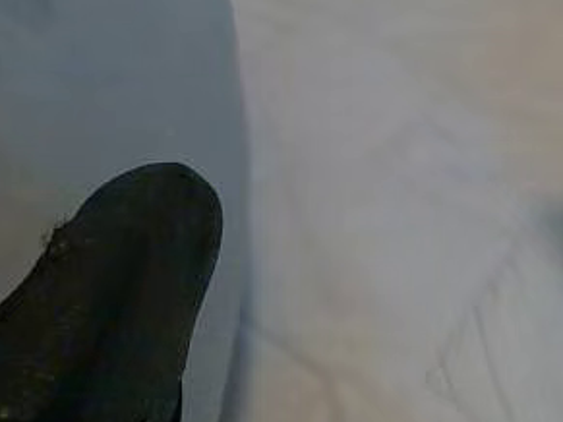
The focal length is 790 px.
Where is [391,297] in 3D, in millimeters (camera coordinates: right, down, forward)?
(47, 37, 335)

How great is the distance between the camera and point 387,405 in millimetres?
302

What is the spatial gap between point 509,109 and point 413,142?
0.058m

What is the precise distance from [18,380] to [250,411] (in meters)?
0.252

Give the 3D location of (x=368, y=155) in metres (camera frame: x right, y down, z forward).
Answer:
(0.044, -0.027, 0.396)

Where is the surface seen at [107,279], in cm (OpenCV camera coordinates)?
(-1.6, 0.6, 7.5)

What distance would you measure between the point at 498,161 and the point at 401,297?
95 millimetres

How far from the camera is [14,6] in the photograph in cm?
17.9

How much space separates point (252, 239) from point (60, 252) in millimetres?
287

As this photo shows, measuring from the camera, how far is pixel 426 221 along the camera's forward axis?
0.361 metres

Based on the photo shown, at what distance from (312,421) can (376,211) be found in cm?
10.8

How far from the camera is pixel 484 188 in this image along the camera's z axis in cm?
37.0

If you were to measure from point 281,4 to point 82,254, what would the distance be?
0.451 m

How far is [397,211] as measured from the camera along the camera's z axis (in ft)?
1.207

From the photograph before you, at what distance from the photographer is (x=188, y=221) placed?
0.304 ft

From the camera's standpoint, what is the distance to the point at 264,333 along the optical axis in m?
0.331

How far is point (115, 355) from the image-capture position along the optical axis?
7.0 cm

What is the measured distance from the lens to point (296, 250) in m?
0.360
